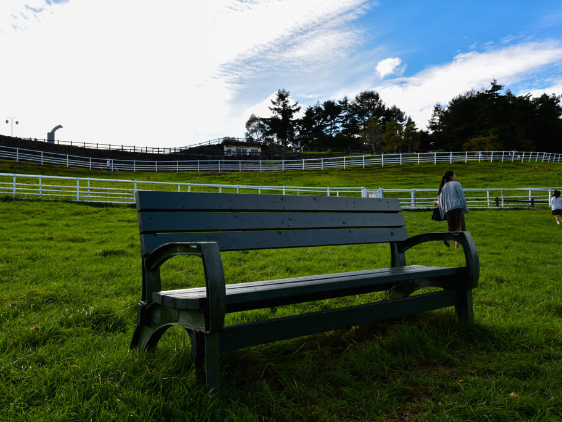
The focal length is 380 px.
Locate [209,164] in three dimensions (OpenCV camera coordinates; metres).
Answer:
(-7.58, -4.97, 40.59)

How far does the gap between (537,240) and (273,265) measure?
22.8 ft

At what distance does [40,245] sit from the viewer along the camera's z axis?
5.79m

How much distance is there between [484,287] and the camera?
4231 millimetres

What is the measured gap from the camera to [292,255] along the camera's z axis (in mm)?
5781

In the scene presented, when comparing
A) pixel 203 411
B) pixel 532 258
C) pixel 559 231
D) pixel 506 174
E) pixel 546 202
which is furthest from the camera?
pixel 506 174

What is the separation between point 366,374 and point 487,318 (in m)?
1.53

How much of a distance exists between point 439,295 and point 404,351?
547 mm

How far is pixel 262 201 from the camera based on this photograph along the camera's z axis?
2.66 m

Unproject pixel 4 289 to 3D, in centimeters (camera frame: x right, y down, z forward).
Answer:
(-250, 70, 345)

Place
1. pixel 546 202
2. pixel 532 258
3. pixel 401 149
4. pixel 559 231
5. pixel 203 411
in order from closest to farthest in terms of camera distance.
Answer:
1. pixel 203 411
2. pixel 532 258
3. pixel 559 231
4. pixel 546 202
5. pixel 401 149

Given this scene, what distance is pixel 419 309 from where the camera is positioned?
2.65 meters

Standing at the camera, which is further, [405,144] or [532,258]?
[405,144]

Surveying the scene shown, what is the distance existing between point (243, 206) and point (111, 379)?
4.06 feet

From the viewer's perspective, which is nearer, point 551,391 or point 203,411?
point 203,411

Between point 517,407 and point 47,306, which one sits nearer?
point 517,407

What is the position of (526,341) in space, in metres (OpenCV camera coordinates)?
(1.75, 0.93, 2.71)

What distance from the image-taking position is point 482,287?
4.26 m

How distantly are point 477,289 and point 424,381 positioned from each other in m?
2.36

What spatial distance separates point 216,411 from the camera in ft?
5.58

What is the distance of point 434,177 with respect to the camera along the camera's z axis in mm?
28663

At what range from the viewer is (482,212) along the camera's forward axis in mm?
16517

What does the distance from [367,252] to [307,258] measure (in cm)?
133
